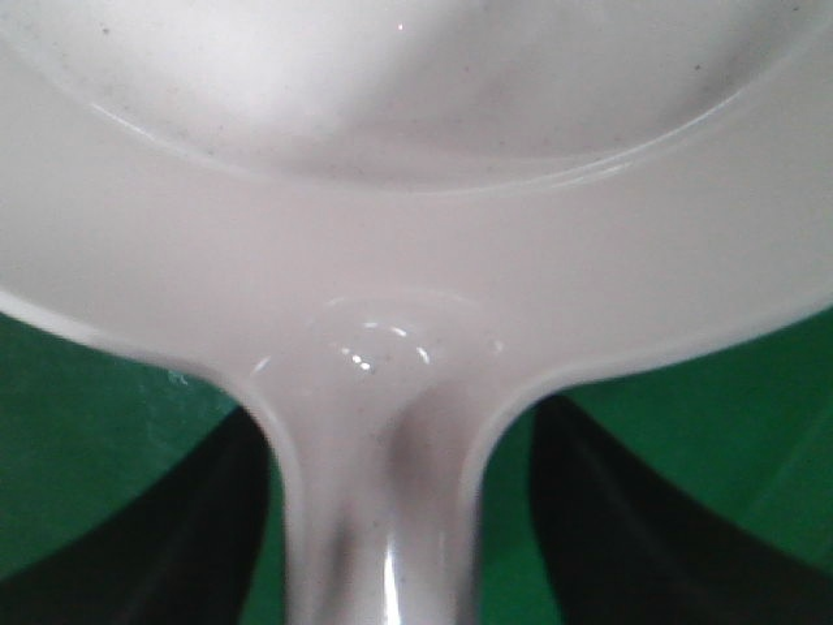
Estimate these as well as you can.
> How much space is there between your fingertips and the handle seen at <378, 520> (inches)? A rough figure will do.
~1 inch
